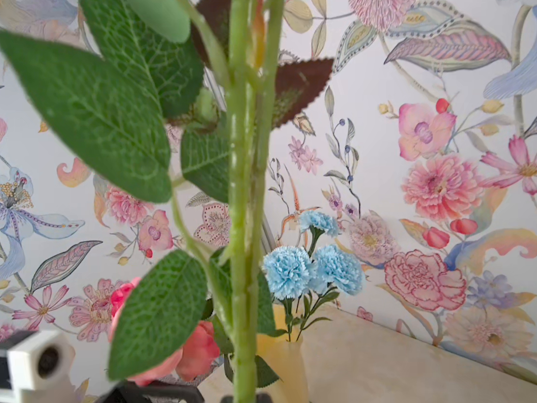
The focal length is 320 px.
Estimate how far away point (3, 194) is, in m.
0.639
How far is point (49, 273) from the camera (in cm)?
69.5
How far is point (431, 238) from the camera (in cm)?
56.5
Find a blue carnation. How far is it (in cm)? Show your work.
Pixel: (289, 266)
Opposite edges: (282, 246), (298, 296)
Apparent size = √((298 − 282)² + (296 − 246)²) = 52 px
Physical size ≈ 6.5 cm
Depth = focal length × physical size ÷ apparent size = 320 × 6.5 ÷ 52 = 40.0 cm
